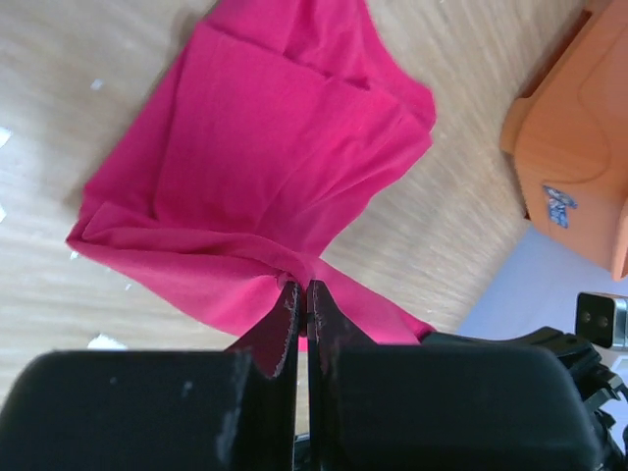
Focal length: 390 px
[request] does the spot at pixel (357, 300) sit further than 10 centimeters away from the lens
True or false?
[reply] True
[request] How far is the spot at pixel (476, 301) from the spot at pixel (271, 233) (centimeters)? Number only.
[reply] 57.0
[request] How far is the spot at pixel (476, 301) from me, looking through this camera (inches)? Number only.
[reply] 29.5
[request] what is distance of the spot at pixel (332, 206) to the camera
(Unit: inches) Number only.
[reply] 13.7
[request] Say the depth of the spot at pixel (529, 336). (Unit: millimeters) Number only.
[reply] 313
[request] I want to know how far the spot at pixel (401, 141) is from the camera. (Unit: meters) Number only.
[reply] 0.358
